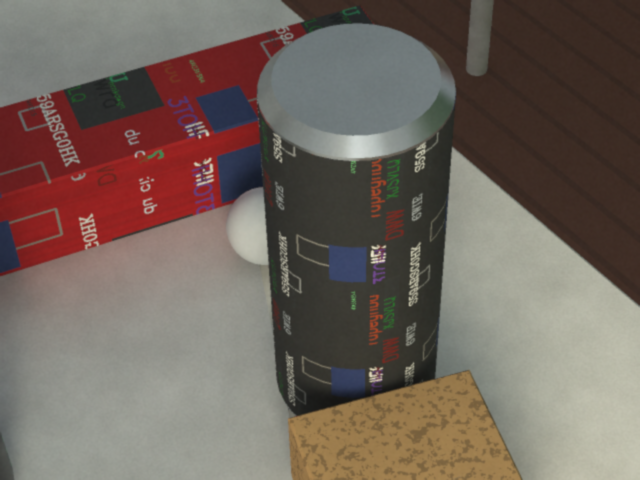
Please tell me the depth of pixel (6, 218) as seen from the camera. (in mm) 479 mm
farther from camera: pixel (293, 212) than pixel (230, 182)? Nope
I need the depth offset of pixel (257, 160) relative to pixel (432, 133), please. (in mm) 153 mm
Compared with pixel (26, 237), is the can at (355, 210) closer to the camera? Yep
Depth reading at pixel (381, 409), in mm? 416 mm
Measure how far pixel (381, 409) and the can at (355, 210) are from each other. (in mm) 79 mm
